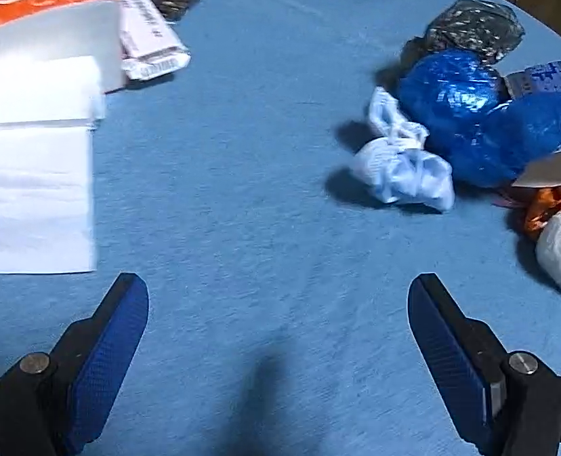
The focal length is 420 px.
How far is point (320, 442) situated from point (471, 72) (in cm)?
22.7

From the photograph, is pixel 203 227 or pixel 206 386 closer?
pixel 206 386

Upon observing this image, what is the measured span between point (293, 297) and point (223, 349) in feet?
0.137

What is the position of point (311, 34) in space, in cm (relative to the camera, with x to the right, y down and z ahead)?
(2.8, -16.9, 33.9)

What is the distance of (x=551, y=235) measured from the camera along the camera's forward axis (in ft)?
0.703

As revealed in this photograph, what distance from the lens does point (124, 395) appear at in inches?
6.00

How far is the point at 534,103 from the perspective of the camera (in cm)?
21.6

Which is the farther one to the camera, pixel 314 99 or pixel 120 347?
pixel 314 99

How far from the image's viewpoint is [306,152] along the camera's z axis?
0.251 m

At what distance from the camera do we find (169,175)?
0.726ft

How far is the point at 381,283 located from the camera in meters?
0.207

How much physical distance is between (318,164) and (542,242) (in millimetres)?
150

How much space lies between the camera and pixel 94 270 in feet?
0.593

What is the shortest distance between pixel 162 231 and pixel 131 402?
85mm

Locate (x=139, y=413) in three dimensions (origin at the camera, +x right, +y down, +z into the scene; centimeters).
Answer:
(-5.5, 7.6, 15.0)

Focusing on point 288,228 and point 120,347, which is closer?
point 120,347

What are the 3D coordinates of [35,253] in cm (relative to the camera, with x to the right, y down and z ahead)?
(-11.4, 1.5, 17.2)

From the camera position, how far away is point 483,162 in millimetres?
235

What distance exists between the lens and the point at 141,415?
0.149 m

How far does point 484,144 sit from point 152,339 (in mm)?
213

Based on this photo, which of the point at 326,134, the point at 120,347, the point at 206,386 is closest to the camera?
the point at 120,347

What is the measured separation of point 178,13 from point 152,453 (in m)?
0.326

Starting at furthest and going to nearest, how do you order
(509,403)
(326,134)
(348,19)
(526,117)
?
(348,19) → (326,134) → (526,117) → (509,403)
